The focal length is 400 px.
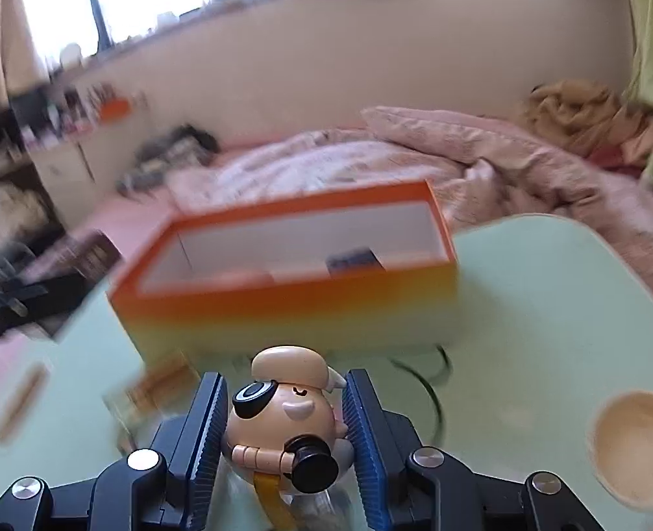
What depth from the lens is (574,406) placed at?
0.192m

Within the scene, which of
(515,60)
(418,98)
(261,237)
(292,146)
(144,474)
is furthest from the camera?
(418,98)

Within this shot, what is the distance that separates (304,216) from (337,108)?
109.8 cm

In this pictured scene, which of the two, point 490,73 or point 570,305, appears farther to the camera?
point 490,73

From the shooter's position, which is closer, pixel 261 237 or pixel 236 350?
pixel 236 350

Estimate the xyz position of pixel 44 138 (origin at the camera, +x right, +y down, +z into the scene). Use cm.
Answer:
(-123.4, -58.5, 138.9)

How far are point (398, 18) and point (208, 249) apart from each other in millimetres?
1090

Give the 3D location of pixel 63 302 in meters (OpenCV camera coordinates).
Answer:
(-0.109, 0.015, 0.140)

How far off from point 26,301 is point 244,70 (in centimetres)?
142.7

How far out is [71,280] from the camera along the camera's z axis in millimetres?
145

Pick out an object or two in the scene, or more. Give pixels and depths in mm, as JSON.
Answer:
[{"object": "small cartoon figure keychain", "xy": [285, 417], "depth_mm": 92}]

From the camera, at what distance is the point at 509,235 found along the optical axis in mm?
352

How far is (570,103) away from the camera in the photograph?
837 mm

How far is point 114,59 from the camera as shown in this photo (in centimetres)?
142.9

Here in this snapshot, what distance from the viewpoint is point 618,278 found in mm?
269

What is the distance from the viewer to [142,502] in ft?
0.202

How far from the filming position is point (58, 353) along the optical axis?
0.318 meters

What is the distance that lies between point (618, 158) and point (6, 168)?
2.448m
